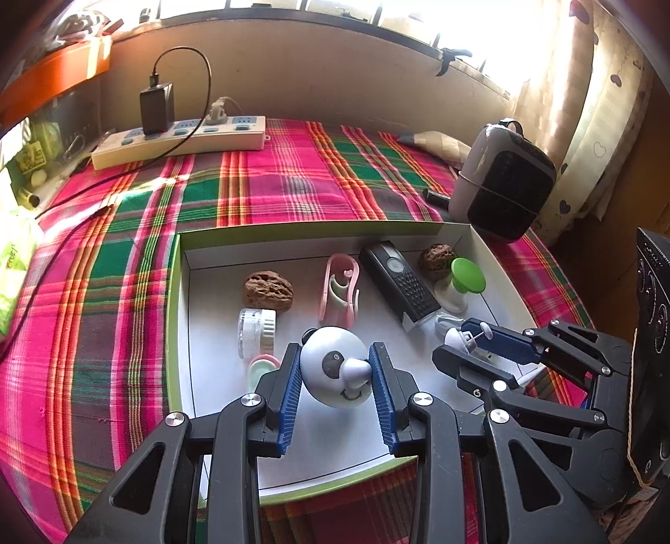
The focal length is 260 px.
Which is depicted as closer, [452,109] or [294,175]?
[294,175]

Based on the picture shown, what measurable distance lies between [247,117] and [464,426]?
39.7 centimetres

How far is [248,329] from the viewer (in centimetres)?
11.9

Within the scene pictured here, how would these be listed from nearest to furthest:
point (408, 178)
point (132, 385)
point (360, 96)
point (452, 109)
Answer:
point (132, 385), point (408, 178), point (360, 96), point (452, 109)

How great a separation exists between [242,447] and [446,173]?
45.4 cm

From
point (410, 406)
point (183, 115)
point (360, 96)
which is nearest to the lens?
point (410, 406)

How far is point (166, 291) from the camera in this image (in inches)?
5.76

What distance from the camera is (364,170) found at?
304 mm

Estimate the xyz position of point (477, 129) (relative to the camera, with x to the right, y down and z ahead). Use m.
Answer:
(0.363, -0.395, 0.496)

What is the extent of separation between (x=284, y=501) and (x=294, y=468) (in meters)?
0.037

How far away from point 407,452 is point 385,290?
0.118m

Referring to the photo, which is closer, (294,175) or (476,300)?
(476,300)

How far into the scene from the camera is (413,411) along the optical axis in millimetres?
74

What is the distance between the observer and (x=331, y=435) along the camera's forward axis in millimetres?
120

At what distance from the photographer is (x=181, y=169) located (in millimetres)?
233

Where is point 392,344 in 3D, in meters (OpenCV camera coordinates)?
(0.037, 0.039, 0.162)

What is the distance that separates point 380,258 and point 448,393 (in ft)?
0.336

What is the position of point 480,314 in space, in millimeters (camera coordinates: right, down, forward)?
(126, 25, 196)

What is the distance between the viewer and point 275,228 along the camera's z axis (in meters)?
0.156

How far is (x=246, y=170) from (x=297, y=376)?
23.5 cm

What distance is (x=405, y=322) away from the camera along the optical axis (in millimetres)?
160

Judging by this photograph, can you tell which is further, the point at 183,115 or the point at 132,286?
the point at 183,115

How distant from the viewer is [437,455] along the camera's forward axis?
5.2cm
